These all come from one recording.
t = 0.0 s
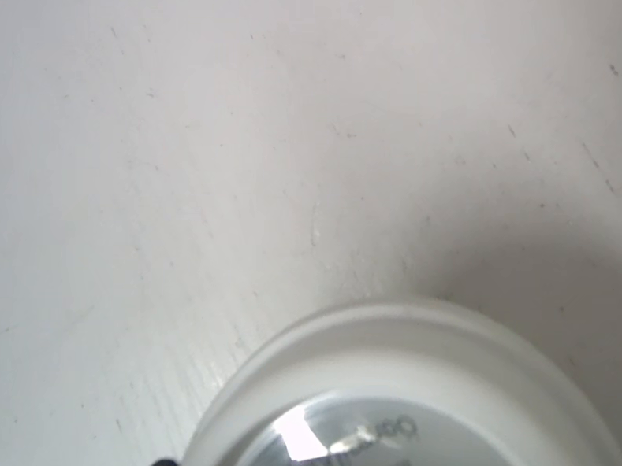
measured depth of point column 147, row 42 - 172 mm
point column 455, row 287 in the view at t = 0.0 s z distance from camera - 143 mm
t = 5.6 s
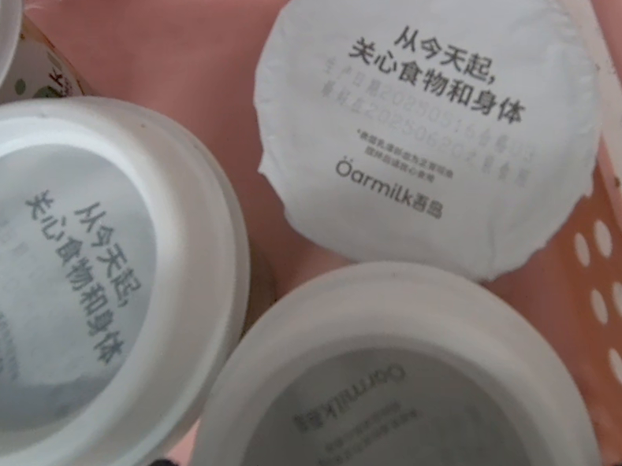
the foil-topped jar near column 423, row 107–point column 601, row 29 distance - 42 mm
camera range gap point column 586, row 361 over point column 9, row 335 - 41 mm
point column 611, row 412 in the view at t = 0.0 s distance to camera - 132 mm
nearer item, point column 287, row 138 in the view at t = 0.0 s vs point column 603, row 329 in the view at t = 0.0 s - point column 603, row 329 in the view at t = 0.0 s
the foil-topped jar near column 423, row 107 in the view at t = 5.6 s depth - 107 mm
